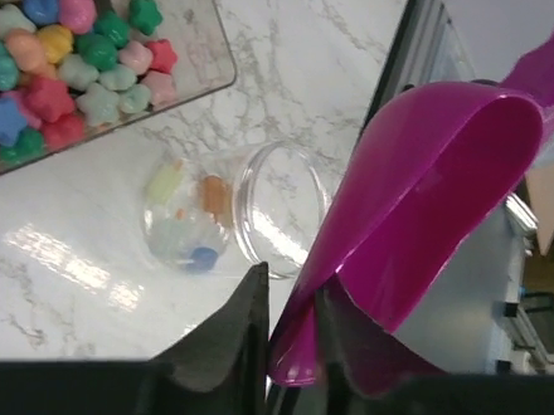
From where the camera stands, is the spot at (x=218, y=371) or the spot at (x=495, y=66) closer? The closer one is the spot at (x=218, y=371).
From the camera's viewpoint, is the spot at (x=116, y=338) closer in than the spot at (x=401, y=254)? no
Say the depth of the spot at (x=189, y=55). (Unit: centimetres) No need to be exact. 37 cm from the camera.
What's nearer the camera in this picture, the spot at (x=53, y=170) or the spot at (x=406, y=57)? The spot at (x=53, y=170) is nearer the lens.
